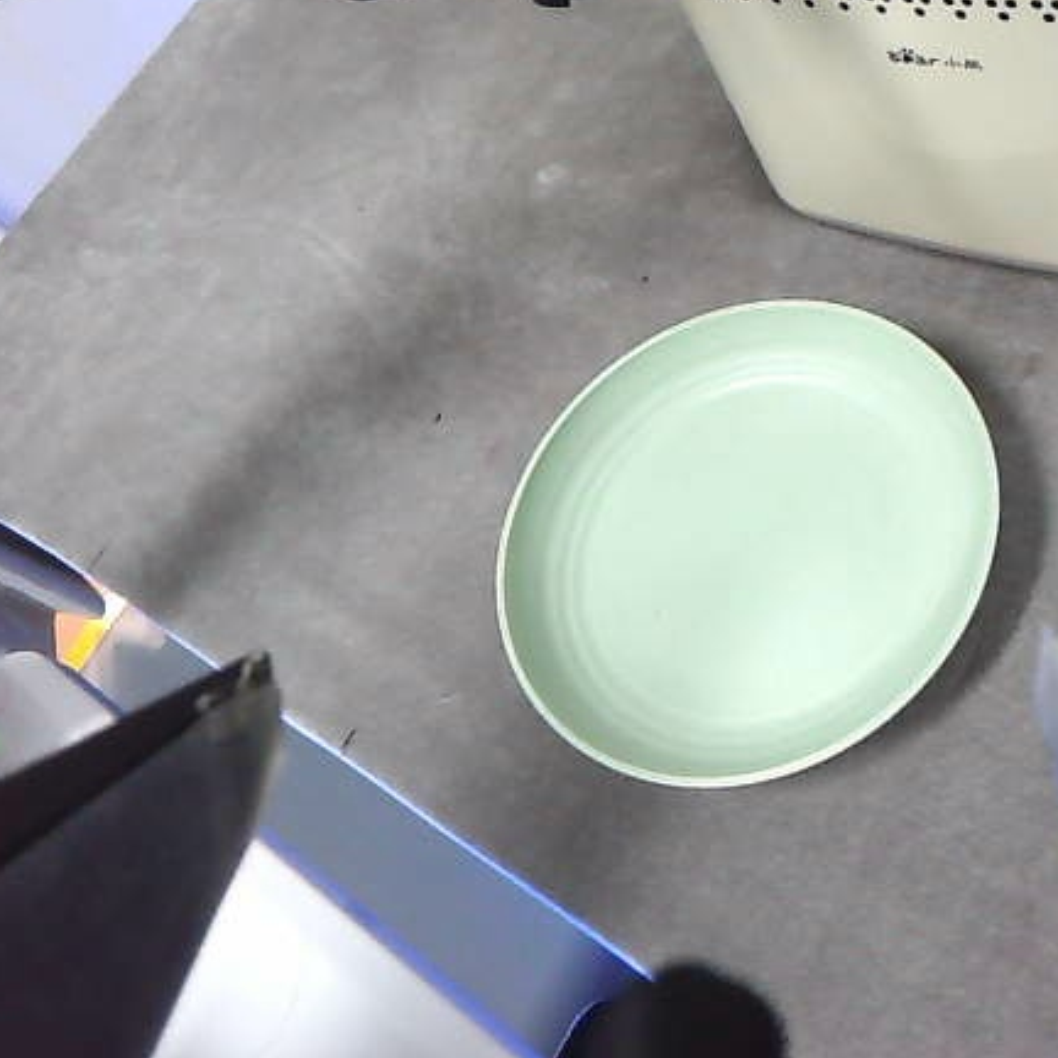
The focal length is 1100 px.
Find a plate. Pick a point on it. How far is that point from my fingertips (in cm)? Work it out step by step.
Where the fingertips would meet: pixel (670, 682), depth ~ 13.4 cm
Plate: pixel (750, 535), depth ~ 42.9 cm
Forward = object depth - fingertip depth = 42.9 - 13.4 = 29.5 cm
Right of the fingertips ~ 3.1 cm
Down from the fingertips ~ 0.0 cm
Total distance = sqrt(forward**2 + right**2 + down**2) = sqrt(29.5**2 + 3.1**2 + 0.0**2) = 29.7 cm
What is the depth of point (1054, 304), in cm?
42.9
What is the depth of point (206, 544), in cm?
56.4
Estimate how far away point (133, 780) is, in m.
0.097
